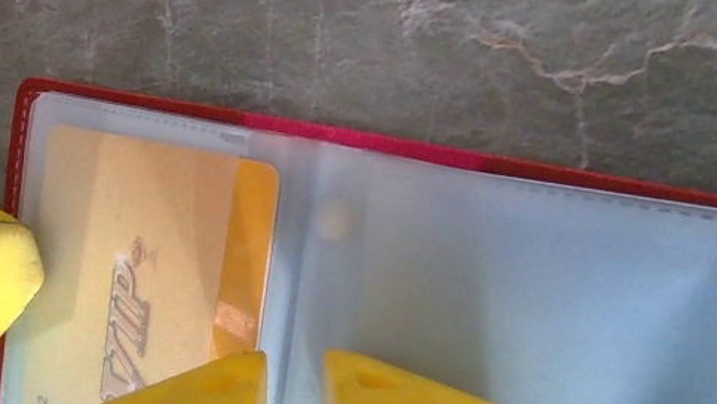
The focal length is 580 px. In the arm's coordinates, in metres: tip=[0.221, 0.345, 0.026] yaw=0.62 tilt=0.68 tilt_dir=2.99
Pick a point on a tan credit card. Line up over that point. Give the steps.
Tan credit card: at (156, 230)
Going straight down, the gripper lands at: (297, 378)
Gap right in the image ≈ -0.028 m
Gap up in the image ≈ 0.023 m
Image right, in the arm's axes = (cos(yaw), sin(yaw)) = (cos(0.62), sin(0.62)) = (0.814, 0.581)
Image up, in the arm's axes = (-sin(yaw), cos(yaw)) = (-0.581, 0.814)
Move = gap right × image right + gap up × image up = -0.028 × (0.814, 0.581) + 0.023 × (-0.581, 0.814) = (-0.036, 0.002) m
Target = tip + move = (0.221, 0.345) + (-0.036, 0.002) = (0.185, 0.347) m
Distance to move = √((-0.036)² + 0.002²) = 0.036 m
Lined up before the move (within 0.02 m)? 0.036 ≥ 0.02, so no
